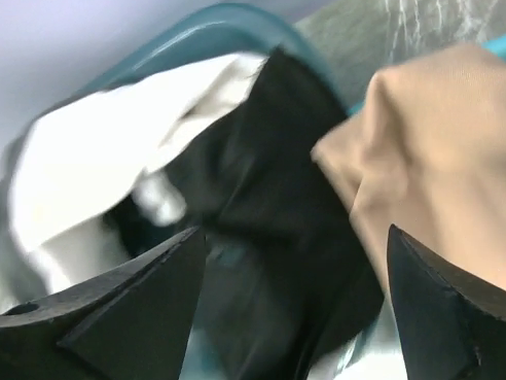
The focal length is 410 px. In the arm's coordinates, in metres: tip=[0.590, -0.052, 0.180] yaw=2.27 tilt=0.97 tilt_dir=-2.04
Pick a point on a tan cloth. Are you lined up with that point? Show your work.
Tan cloth: pixel (496, 160)
Going straight down, the gripper lands at: (359, 222)
Gap right in the image: about 0.061 m
Gap up in the image: about 0.030 m
Image right, in the arm's axes = (cos(yaw), sin(yaw)) = (cos(2.27), sin(2.27)) = (-0.644, 0.765)
Image up, in the arm's axes = (-sin(yaw), cos(yaw)) = (-0.765, -0.644)
Move = gap right * image right + gap up * image up = 0.061 * (-0.644, 0.765) + 0.030 * (-0.765, -0.644) = (-0.062, 0.027) m
Target = tip + move = (0.590, -0.052) + (-0.062, 0.027) = (0.528, -0.025) m
Distance to move = sqrt((-0.062)^2 + 0.027^2) = 0.068 m
Lined up (within 0.02 m)? 0.068 >= 0.02, so no
